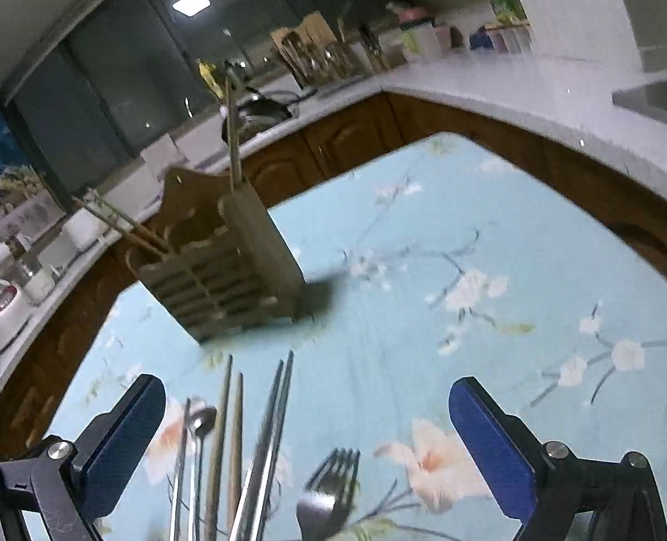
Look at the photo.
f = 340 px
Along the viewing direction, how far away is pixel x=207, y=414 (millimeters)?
265 millimeters
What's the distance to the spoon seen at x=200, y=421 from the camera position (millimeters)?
261 millimeters
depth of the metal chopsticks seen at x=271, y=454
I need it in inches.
8.3 inches
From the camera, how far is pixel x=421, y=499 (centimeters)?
14.8 centimeters
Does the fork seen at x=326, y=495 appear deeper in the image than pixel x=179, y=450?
No
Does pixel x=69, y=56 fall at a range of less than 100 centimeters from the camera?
No
